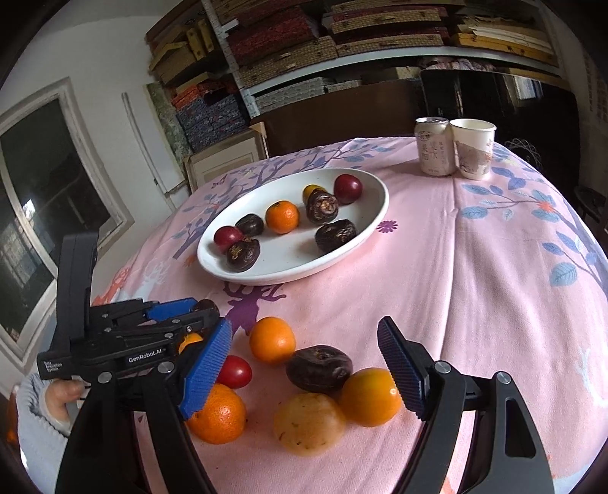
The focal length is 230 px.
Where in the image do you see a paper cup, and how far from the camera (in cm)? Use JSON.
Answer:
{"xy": [473, 146], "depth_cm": 23.6}

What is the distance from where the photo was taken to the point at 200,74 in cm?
110.3

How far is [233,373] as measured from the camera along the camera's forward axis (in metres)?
0.155

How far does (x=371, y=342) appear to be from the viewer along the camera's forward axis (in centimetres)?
16.4

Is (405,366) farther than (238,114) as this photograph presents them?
No

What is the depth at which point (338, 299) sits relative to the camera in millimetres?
207

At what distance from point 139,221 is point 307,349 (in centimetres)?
147.2

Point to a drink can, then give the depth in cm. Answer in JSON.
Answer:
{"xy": [433, 146], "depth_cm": 28.4}

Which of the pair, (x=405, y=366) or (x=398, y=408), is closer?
(x=405, y=366)

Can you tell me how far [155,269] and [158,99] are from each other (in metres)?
1.535

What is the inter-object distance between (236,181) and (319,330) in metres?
0.523

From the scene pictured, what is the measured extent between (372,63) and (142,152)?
1.438 metres

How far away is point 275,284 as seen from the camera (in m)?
0.245

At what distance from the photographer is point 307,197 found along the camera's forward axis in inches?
11.65

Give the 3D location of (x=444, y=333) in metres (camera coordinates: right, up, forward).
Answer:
(0.102, -0.055, 0.144)

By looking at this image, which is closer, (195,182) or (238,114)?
(238,114)

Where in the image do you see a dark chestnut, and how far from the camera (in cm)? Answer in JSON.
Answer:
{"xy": [319, 369], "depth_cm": 12.7}

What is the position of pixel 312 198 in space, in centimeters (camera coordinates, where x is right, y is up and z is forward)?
(0.8, 7.2, 27.5)

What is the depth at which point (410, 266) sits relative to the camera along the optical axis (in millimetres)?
205

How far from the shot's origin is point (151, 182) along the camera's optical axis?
121.4 centimetres
